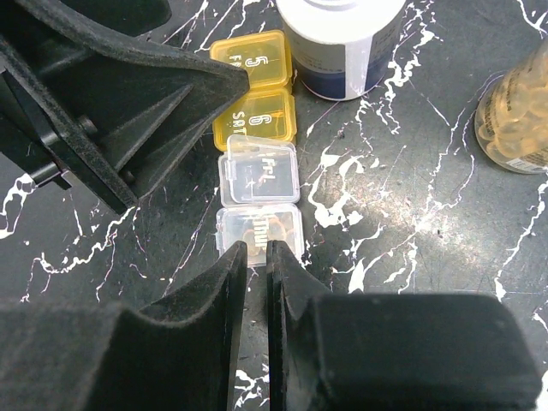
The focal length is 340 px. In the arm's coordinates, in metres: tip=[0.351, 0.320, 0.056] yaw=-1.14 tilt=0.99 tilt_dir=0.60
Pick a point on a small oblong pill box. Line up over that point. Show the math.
Small oblong pill box: pixel (263, 113)
Going straight down, the gripper lands at: (266, 245)
Gap right in the image: about 0.000 m
Gap up in the image: about 0.065 m
Image right, in the arm's axes = (cos(yaw), sin(yaw)) = (cos(-1.14), sin(-1.14)) = (0.418, -0.909)
Image up, in the arm's axes = (-sin(yaw), cos(yaw)) = (0.909, 0.418)
Move = gap right * image right + gap up * image up = 0.000 * (0.418, -0.909) + 0.065 * (0.909, 0.418) = (0.059, 0.027) m
New position = tip + move = (0.351, 0.320) + (0.059, 0.027) = (0.410, 0.347) m
Length of the move = sqrt(0.059^2 + 0.027^2) = 0.065 m
Already lined up (within 0.02 m)? 0.065 >= 0.02, so no
